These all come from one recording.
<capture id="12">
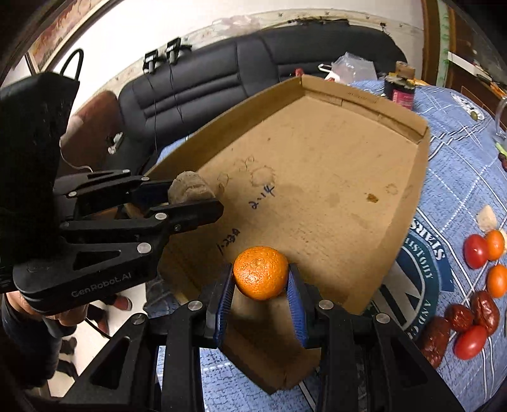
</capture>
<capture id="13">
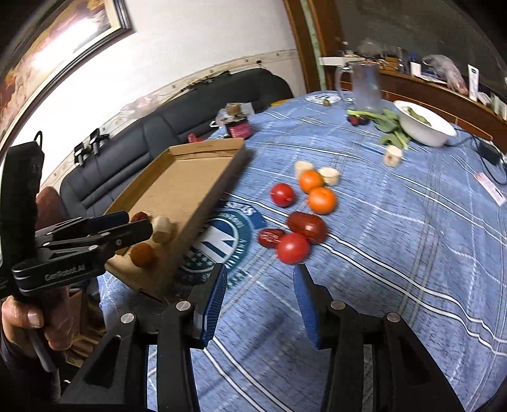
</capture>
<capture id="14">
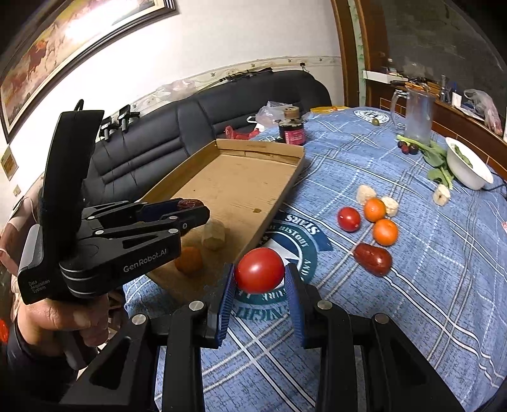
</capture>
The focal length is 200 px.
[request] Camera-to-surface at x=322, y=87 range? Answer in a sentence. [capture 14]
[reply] I'd estimate 45.1 inches.
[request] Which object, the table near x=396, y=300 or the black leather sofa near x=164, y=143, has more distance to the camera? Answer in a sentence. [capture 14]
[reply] The black leather sofa, it's more distant.
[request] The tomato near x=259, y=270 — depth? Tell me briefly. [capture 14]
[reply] Depth: 4.4 inches.
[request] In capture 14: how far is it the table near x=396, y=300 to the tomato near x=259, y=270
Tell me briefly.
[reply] approx 6.2 inches
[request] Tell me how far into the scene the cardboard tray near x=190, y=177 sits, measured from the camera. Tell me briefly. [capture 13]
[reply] Roughly 13.9 inches.
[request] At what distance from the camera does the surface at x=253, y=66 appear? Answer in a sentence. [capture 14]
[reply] That's 43.3 inches.
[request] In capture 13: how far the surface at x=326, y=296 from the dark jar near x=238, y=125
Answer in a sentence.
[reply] I'd say 16.2 inches.
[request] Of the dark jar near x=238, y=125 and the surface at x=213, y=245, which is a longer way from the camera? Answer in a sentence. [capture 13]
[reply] The dark jar near x=238, y=125 lies farther out.
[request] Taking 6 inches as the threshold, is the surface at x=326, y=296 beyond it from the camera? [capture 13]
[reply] No.
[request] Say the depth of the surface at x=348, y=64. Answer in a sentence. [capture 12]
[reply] It's roughly 19.2 inches from the lens.
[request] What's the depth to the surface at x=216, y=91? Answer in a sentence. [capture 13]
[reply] It's about 41.5 inches away.
